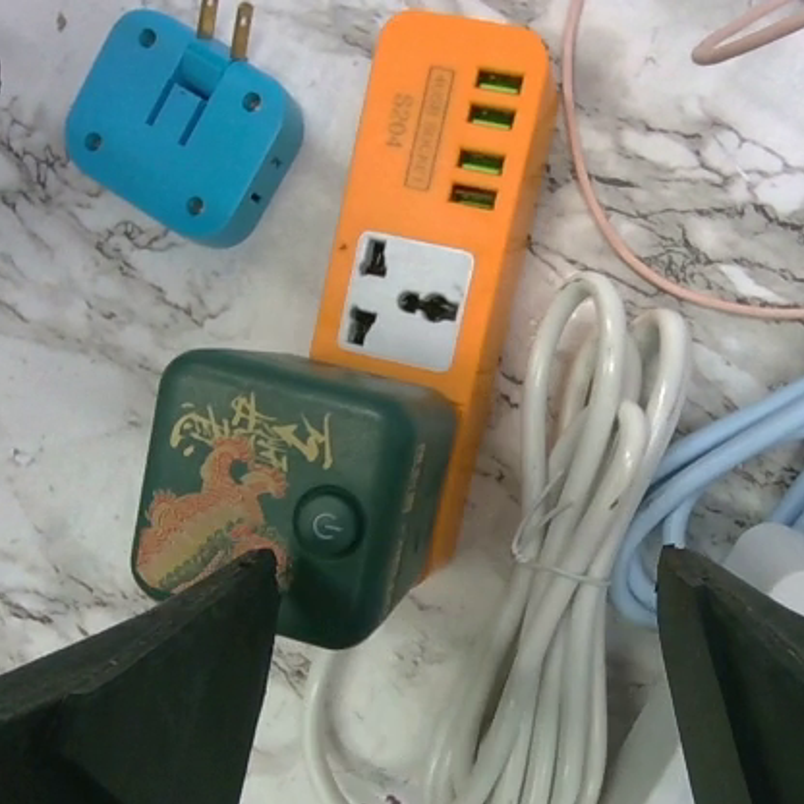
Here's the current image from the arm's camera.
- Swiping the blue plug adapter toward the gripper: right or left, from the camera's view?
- Right.
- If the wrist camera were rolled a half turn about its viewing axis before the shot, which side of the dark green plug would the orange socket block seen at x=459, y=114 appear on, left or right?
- Left.
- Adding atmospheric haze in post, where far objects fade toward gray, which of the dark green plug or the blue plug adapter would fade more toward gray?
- The blue plug adapter.
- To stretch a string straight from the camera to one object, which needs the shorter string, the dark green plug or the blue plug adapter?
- The dark green plug.
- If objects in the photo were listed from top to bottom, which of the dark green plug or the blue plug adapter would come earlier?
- The blue plug adapter.
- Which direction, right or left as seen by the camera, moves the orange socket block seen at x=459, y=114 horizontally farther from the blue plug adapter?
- Right.
